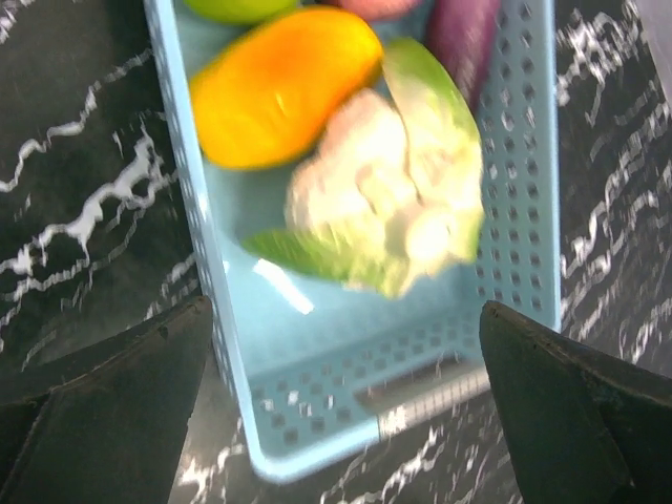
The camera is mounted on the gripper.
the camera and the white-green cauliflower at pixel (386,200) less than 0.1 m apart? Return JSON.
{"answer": false}
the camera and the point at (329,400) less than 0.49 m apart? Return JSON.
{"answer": true}
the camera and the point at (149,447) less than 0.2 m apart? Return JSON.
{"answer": true}
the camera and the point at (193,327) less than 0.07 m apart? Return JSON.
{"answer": false}
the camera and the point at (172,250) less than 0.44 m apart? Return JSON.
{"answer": true}
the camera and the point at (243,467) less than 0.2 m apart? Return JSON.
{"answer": false}
